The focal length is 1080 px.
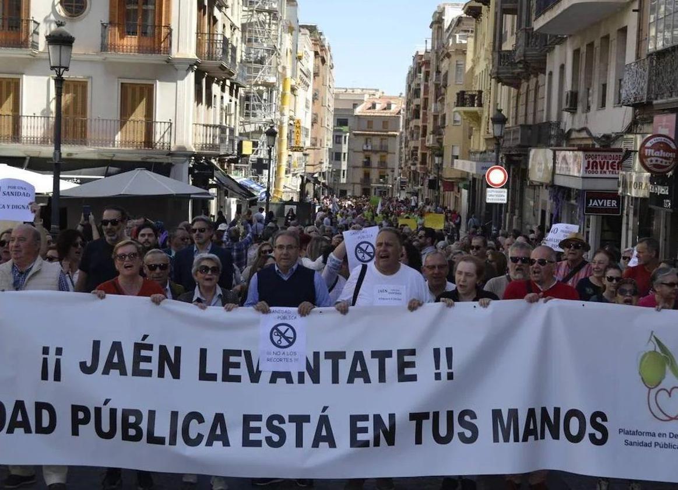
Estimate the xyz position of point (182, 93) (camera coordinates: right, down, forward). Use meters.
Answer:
(-5.09, -4.91, 35.22)

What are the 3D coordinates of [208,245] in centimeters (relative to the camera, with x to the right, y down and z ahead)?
(-133, 1, 1104)

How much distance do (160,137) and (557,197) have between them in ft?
44.2

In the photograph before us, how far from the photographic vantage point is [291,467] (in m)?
6.91

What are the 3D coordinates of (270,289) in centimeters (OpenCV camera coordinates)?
(-49, 32, 782)

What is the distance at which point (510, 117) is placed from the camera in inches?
1699

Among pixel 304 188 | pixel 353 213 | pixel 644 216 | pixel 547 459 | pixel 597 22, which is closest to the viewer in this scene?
pixel 547 459

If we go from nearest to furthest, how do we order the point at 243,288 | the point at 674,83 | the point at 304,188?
1. the point at 243,288
2. the point at 674,83
3. the point at 304,188

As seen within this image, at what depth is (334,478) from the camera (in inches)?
271

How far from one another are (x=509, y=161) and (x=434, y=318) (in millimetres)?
32137

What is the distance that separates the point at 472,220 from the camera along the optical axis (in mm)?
37438

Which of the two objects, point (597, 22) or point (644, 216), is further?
point (597, 22)

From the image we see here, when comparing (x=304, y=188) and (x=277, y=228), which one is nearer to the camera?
(x=277, y=228)

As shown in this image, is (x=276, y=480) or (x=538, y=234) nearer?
(x=276, y=480)

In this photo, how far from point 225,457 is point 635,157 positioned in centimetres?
1425

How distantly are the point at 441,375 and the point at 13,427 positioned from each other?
2.79 metres

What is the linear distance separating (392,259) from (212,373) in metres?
1.59

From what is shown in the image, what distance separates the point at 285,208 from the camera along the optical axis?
41.5m

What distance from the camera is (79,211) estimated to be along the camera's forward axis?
3441cm

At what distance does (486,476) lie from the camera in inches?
305

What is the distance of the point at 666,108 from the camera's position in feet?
61.1

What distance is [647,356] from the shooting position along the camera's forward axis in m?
7.10

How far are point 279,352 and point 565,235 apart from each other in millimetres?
7249
